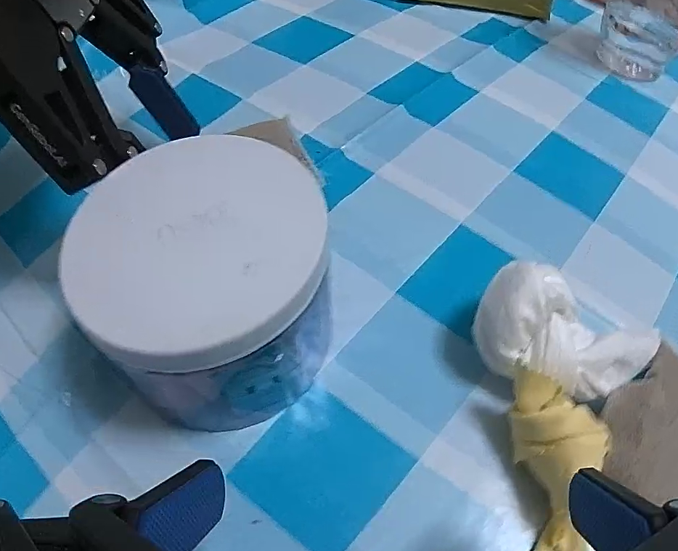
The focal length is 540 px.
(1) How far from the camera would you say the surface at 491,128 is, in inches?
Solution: 12.7 inches.
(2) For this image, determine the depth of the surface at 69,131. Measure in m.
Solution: 0.181 metres.
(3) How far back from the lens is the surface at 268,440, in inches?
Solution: 8.3 inches.
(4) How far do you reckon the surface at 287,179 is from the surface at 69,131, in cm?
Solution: 8.7 centimetres.
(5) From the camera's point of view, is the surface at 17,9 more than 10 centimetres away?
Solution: Yep.
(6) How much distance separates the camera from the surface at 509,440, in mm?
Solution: 208 millimetres.
